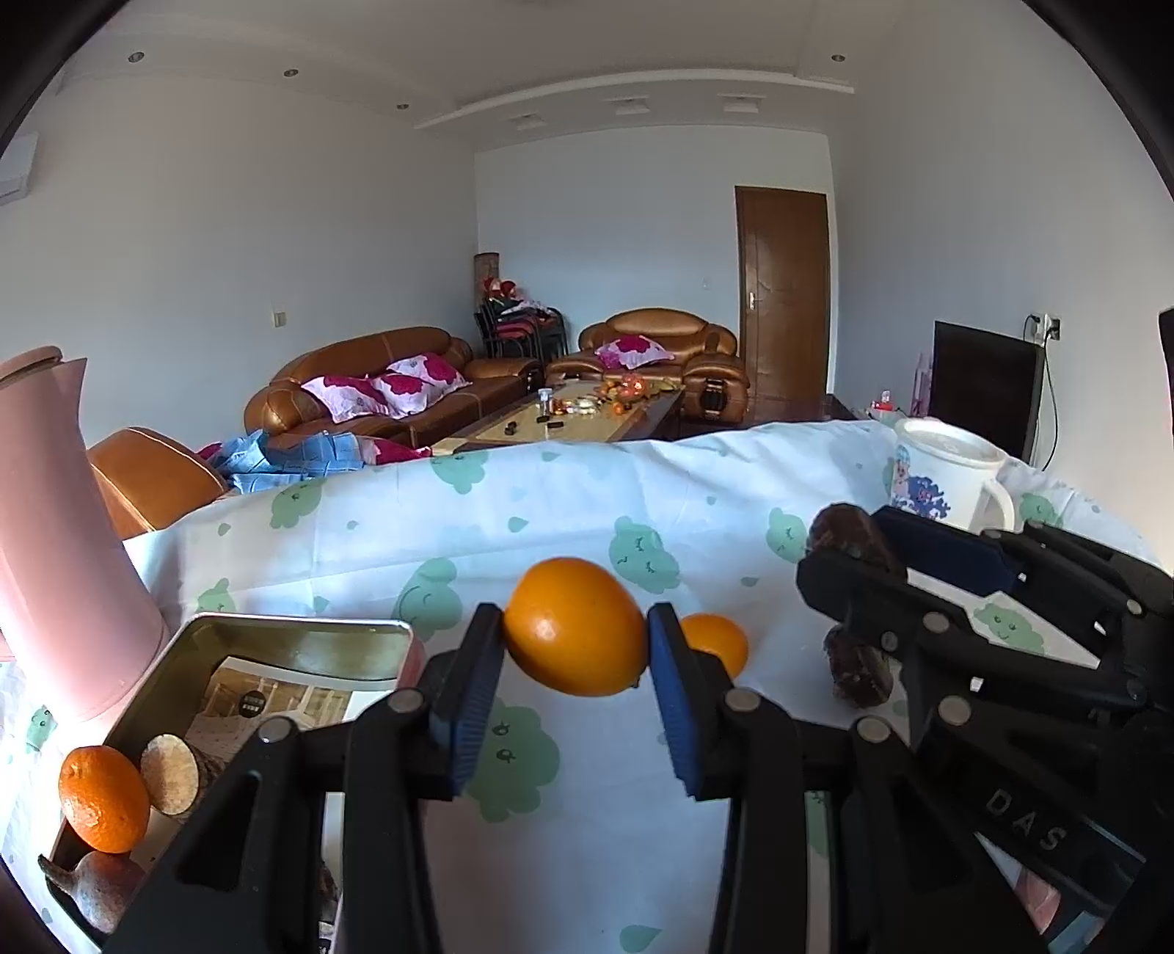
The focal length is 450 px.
Q1. Could you tell me the width of the orange @ (577, 634)?
A. 81mm
B. 371mm
C. 38mm
D. 174mm
A1. C

Q2. Now find how far the orange @ (577, 634) is from the metal tray @ (320, 647).
A. 166mm
B. 76mm
C. 362mm
A2. A

Q3. Identify whichever of the metal tray and the orange @ (577, 634) lies farther from the camera.
A. the metal tray
B. the orange
A3. A

